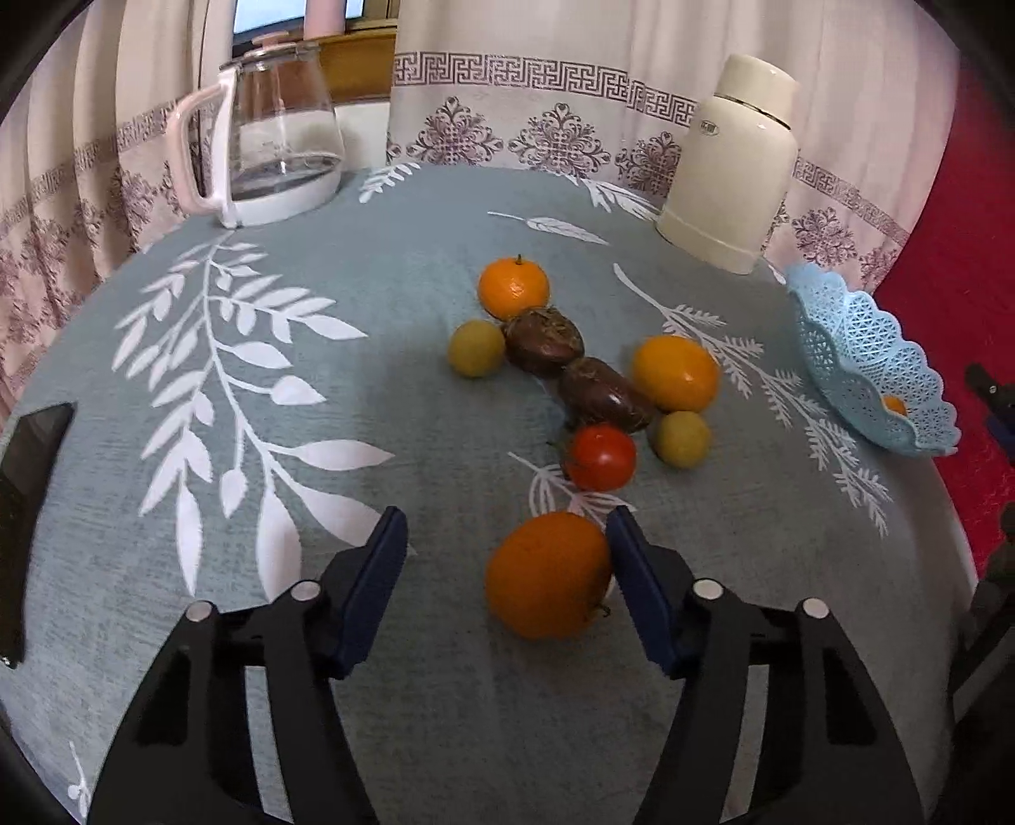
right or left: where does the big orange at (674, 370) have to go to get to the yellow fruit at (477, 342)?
left
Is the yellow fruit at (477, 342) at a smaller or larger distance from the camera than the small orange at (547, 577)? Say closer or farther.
farther
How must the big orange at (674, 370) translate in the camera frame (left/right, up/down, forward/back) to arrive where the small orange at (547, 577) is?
0.069 metres to the left, 0.062 metres down, 0.076 metres back
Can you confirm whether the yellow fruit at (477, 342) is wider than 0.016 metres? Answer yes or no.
yes
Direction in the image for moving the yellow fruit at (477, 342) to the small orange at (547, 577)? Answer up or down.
down
